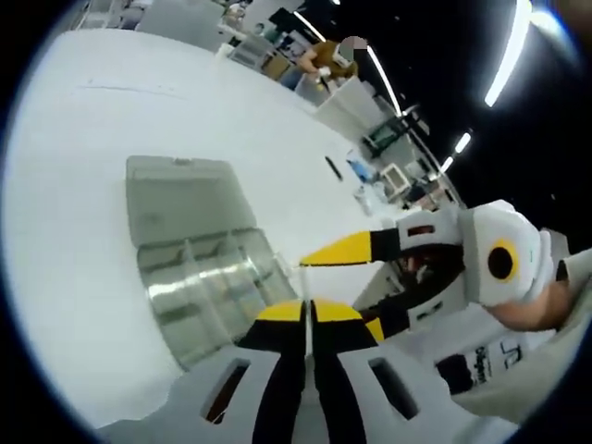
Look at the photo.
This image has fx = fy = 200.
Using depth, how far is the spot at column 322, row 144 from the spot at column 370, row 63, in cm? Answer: About 443.9 cm
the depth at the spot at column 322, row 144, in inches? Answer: About 34.5 in
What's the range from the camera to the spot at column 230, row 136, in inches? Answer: About 15.7 in
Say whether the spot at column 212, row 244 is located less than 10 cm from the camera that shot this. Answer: No
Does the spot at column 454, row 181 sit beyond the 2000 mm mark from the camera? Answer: Yes
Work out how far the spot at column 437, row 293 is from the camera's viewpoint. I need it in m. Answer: About 0.119 m
